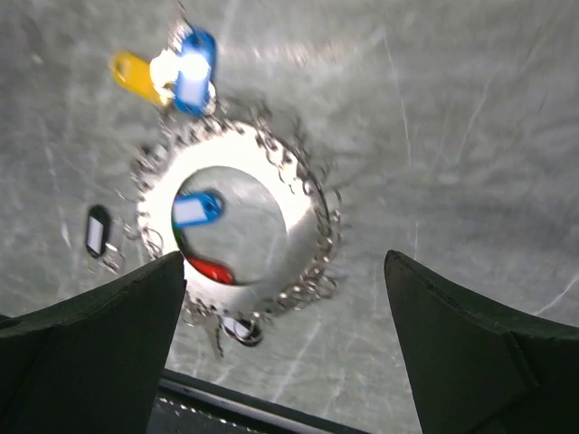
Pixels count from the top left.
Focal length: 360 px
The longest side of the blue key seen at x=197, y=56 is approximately 50 millimeters.
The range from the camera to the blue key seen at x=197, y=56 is 211 millimeters.
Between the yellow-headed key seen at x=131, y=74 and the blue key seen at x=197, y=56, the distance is 51 millimeters.
